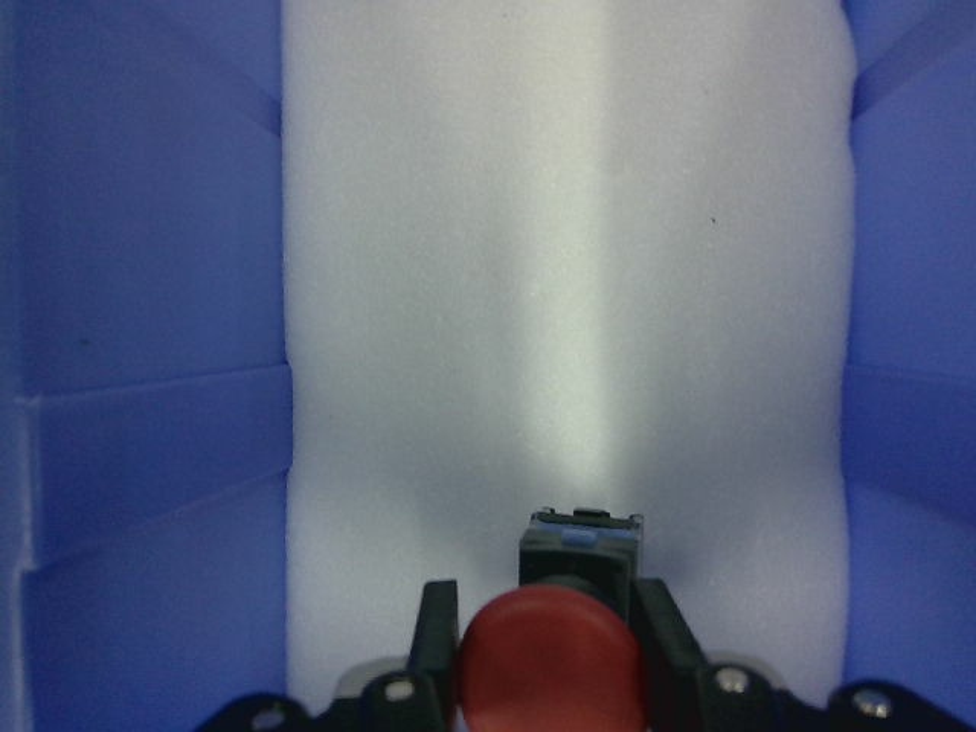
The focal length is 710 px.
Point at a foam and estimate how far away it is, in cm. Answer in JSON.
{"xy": [568, 214], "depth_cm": 21.5}
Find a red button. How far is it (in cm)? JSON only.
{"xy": [551, 659], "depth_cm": 13.7}
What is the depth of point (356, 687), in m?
0.226
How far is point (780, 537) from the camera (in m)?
0.213
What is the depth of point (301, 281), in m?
0.224
